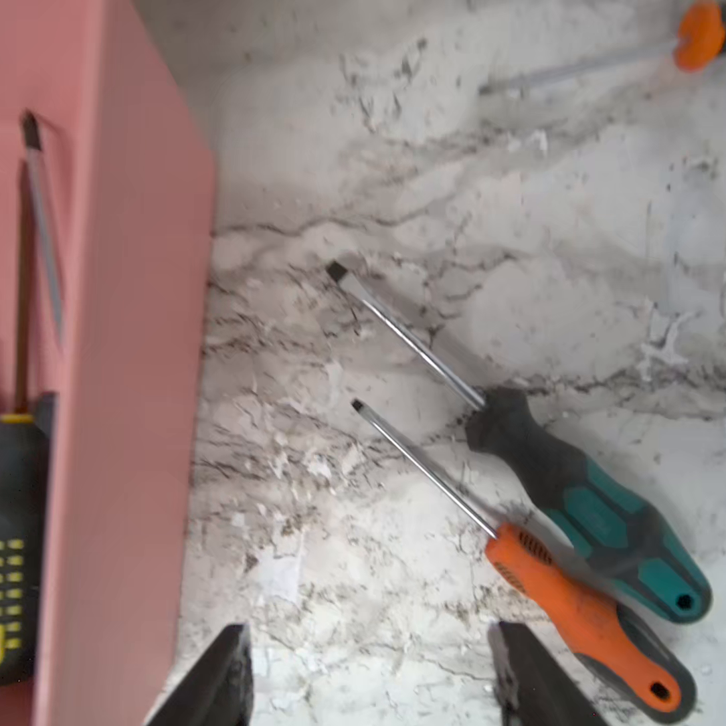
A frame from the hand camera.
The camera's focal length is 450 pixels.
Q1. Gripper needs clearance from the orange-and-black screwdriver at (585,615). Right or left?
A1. Left

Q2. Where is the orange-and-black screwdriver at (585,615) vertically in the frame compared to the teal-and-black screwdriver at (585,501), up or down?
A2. Down

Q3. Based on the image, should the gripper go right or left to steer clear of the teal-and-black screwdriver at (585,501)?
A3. Left

